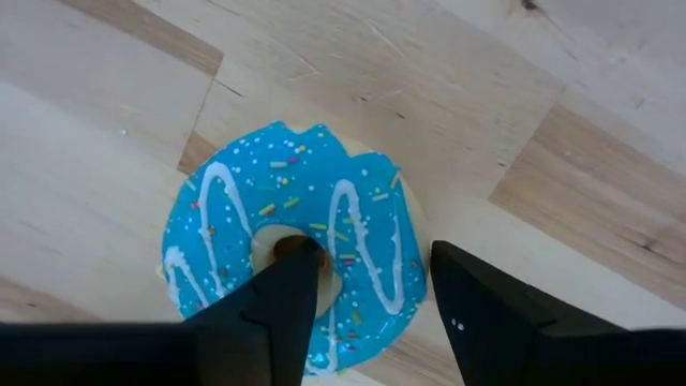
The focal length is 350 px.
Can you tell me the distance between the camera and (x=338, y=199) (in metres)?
0.09

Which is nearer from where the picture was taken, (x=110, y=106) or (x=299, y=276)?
(x=299, y=276)

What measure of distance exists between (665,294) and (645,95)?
75 mm

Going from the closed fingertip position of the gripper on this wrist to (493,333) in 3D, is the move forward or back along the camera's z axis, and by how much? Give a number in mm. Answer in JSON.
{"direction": "back", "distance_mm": 41}

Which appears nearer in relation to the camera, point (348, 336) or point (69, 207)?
point (348, 336)

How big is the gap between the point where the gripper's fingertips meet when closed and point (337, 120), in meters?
0.04

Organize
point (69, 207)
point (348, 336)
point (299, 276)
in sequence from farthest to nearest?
1. point (69, 207)
2. point (348, 336)
3. point (299, 276)

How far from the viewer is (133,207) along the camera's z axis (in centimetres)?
12.9

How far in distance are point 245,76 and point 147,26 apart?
35 millimetres

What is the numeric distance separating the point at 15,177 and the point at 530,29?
7.32 inches

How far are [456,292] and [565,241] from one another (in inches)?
2.59

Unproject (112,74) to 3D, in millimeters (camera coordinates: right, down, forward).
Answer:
(-78, -40, 115)

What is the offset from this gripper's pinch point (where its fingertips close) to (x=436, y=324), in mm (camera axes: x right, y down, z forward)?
(26, 33, 28)

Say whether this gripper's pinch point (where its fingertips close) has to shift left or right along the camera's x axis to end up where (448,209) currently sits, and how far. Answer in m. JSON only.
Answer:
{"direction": "right", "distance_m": 0.027}

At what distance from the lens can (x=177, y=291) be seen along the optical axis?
0.10m

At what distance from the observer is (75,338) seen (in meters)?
0.04

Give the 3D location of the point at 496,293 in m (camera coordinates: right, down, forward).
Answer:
(0.030, 0.020, 0.069)

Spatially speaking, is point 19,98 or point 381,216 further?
point 19,98

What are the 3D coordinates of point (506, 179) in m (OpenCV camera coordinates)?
(0.056, -0.005, 0.119)

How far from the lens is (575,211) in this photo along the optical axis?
12.1 centimetres

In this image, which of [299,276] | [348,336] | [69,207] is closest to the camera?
[299,276]

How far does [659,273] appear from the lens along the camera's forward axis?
0.13 metres

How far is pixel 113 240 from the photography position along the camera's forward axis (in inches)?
5.28

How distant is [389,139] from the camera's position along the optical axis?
11.7 centimetres

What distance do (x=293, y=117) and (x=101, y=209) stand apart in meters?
0.08

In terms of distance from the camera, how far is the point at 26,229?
0.14 m

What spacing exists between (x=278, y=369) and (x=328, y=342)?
4.4cm
